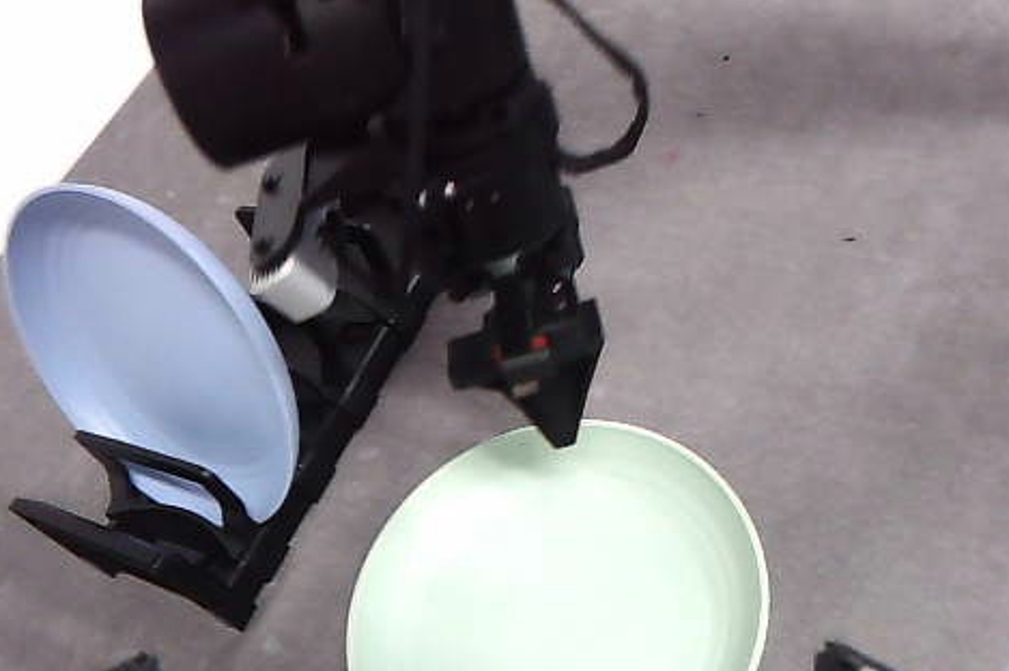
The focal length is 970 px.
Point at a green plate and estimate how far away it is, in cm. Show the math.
Location: (562, 605)
Edges: (349, 623), (764, 623)
Apparent span = 764 - 349 = 415 px
Physical span ~ 19.8 cm
Depth = focal length * physical span / apparent span = 970 * 19.8 / 415 = 46.3 cm
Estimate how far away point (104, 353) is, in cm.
54.1
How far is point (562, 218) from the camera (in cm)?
39.1
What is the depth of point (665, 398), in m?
0.51
